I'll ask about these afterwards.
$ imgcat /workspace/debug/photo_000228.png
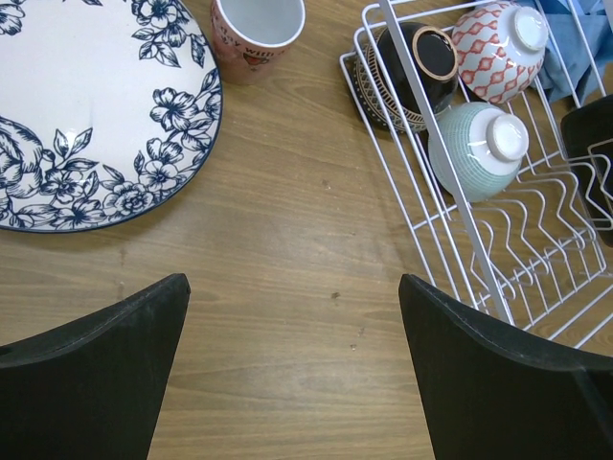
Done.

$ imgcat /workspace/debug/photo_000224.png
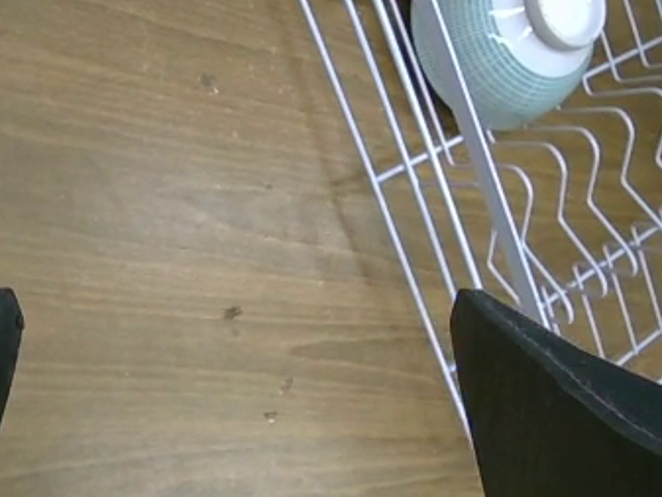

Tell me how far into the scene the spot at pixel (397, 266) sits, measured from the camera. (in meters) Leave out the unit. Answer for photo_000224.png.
0.426
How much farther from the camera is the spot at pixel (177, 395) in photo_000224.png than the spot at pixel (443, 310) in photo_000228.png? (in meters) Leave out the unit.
0.252
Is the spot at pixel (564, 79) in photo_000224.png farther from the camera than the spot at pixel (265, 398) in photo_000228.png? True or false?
true
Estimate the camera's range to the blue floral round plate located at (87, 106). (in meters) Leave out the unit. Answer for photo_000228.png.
0.267
